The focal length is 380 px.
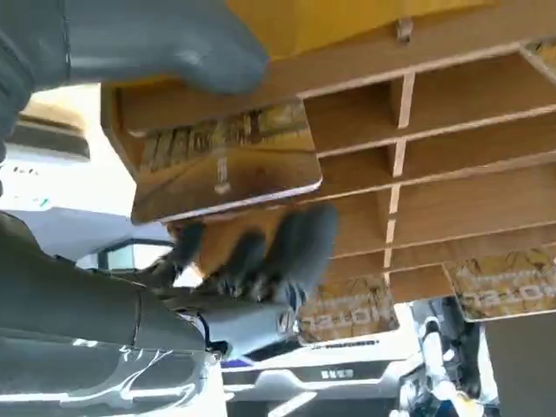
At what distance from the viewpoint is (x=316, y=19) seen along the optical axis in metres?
0.13

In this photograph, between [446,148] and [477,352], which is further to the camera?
[477,352]

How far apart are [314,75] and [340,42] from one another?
14 mm

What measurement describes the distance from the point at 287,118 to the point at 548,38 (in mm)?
79

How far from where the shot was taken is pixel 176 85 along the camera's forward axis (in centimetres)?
13.2

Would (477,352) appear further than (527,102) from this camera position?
Yes

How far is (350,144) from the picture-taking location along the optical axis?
144mm

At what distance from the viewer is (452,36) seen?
4.68 inches

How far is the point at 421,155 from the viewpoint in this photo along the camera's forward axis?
0.537 feet

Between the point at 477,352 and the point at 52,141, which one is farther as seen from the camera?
the point at 477,352

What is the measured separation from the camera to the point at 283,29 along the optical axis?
12.8 cm

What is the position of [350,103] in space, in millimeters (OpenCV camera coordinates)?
(28, -41, 150)

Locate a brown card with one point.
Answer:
(224, 160)

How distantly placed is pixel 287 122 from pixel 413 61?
0.04 m

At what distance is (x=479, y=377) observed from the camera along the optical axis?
1.80 metres

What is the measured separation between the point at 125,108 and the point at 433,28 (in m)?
0.11

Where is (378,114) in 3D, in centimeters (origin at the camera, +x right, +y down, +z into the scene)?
(3.8, -3.6, 14.6)

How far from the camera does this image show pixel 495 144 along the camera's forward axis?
0.16m
